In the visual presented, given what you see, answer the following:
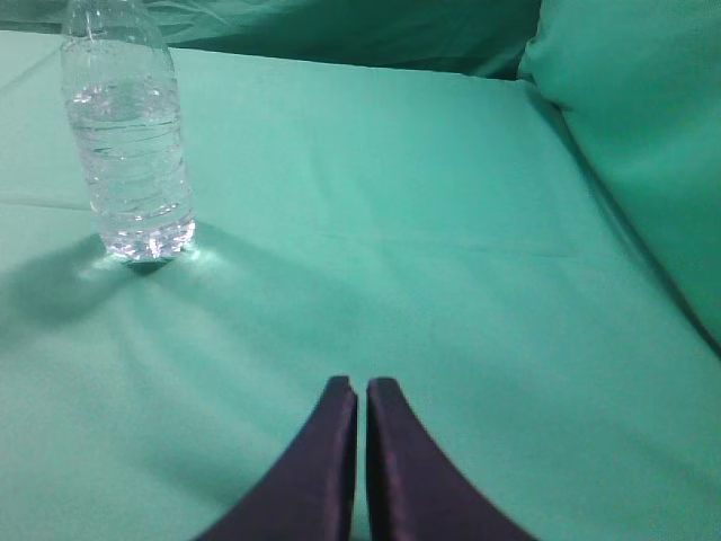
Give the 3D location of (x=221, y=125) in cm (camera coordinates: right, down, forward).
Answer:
(-13.3, -11.7, 52.0)

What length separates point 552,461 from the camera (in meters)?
0.264

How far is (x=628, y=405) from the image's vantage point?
293 mm

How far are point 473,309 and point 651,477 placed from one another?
12.7 centimetres

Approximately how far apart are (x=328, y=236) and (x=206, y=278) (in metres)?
0.091

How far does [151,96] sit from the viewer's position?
299 mm

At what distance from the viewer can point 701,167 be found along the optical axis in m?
0.337

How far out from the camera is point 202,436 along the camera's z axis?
26.2 cm

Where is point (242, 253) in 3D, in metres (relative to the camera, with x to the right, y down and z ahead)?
(-0.081, 0.002, 0.372)

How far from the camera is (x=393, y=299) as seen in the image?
1.135 ft

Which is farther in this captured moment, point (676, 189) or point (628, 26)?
point (628, 26)

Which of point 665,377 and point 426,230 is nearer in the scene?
point 665,377

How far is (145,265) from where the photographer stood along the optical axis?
35.4cm

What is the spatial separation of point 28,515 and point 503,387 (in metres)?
0.226

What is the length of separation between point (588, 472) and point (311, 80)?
19.42 inches

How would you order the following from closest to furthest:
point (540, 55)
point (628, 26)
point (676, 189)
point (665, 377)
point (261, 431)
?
point (261, 431) < point (665, 377) < point (676, 189) < point (628, 26) < point (540, 55)

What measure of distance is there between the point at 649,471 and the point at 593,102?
324 millimetres

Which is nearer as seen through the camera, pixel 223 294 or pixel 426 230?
pixel 223 294

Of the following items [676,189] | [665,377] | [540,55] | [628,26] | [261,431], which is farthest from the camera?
[540,55]

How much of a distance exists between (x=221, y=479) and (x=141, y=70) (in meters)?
0.207

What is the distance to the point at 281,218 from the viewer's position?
1.341ft

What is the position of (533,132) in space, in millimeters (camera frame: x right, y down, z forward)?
(169, -116, 549)

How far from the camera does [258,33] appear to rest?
683mm
